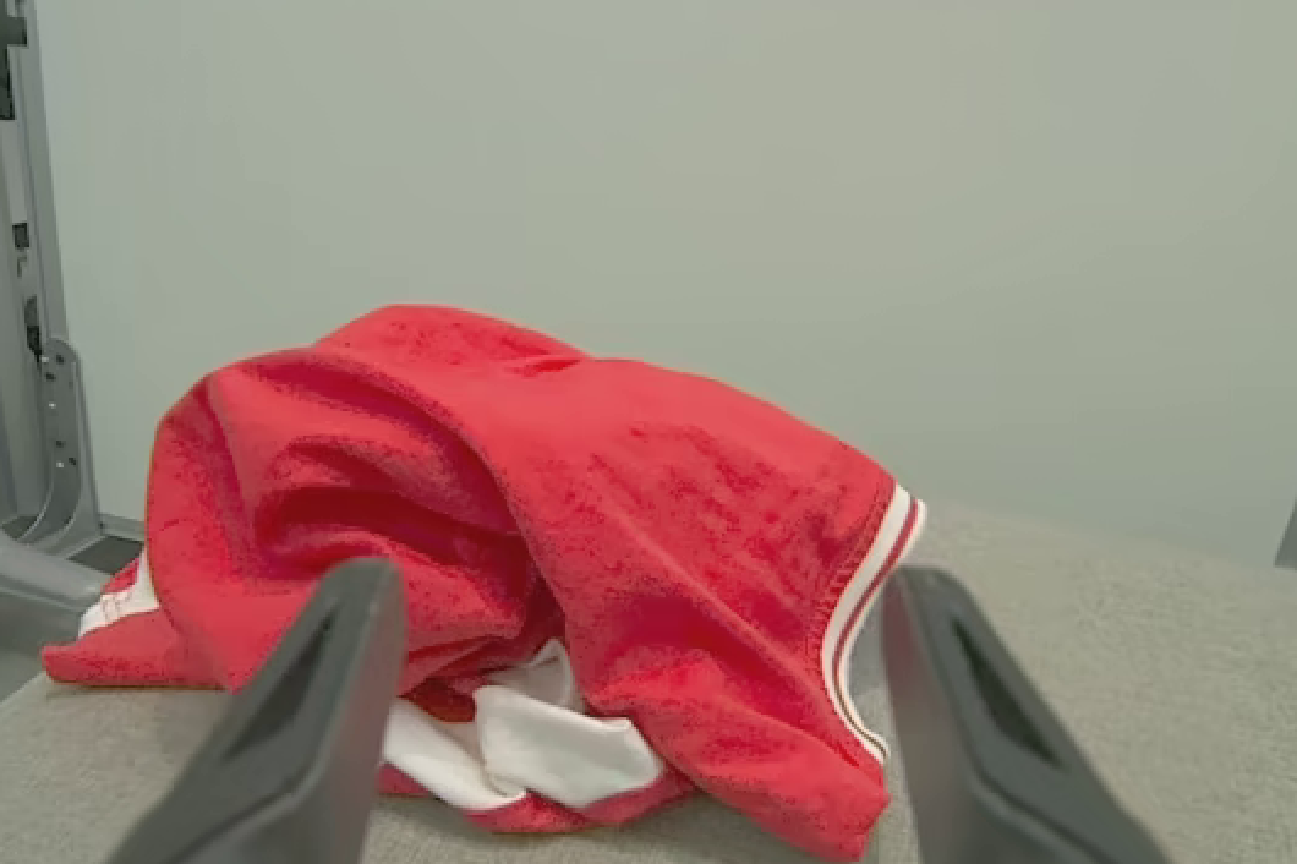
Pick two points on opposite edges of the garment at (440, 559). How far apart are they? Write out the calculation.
Physical span ≈ 20.3 cm
Opposite edges: (150, 478), (850, 674)
Span in pixels = √((850 − 150)² + (674 − 478)²) = 727 px
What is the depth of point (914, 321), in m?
0.820
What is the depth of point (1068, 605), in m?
0.434
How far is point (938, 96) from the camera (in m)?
0.756
